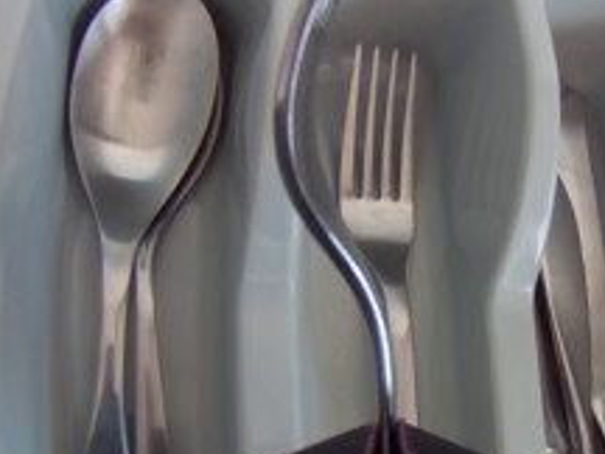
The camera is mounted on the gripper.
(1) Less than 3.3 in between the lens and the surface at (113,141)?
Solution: No
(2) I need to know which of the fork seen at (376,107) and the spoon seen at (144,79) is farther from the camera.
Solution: The fork
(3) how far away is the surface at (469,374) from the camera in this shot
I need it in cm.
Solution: 16.3 cm
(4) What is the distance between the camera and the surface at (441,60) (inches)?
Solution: 7.2 in
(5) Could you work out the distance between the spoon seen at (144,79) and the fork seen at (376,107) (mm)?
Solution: 69 mm
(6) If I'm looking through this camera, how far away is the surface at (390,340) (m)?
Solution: 0.159 m
